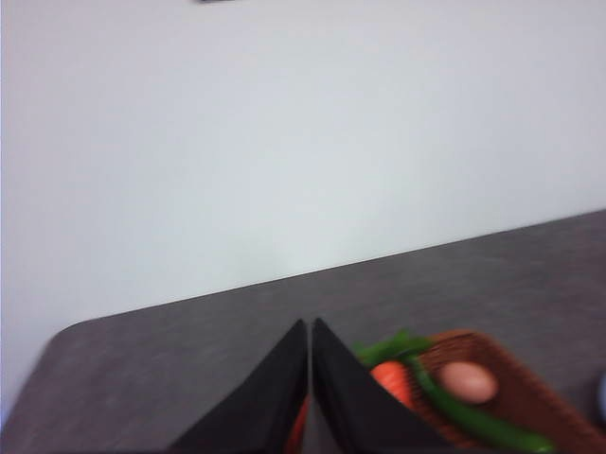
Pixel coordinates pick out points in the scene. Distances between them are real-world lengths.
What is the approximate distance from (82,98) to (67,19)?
0.344ft

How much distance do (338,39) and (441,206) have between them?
365mm

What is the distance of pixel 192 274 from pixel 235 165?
0.696 ft

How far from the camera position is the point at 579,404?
47.7cm

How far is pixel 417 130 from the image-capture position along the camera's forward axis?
75.6cm

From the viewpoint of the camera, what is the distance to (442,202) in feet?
2.712

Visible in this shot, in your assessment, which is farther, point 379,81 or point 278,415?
point 379,81

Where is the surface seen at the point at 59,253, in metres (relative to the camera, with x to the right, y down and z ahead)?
(-0.405, 0.041, 0.698)

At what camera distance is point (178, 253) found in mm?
743

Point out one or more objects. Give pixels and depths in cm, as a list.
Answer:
- basket (530, 397): 43.4 cm

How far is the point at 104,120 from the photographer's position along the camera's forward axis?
25.32 inches

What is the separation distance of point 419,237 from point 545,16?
1.438ft

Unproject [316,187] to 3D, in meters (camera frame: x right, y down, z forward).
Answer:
(0.011, -0.070, 0.755)

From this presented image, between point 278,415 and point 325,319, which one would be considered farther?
point 325,319

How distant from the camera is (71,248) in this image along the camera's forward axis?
2.293 ft

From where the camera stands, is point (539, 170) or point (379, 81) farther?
point (539, 170)

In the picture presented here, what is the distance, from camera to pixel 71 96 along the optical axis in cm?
62.2

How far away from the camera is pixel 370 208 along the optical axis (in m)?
0.795
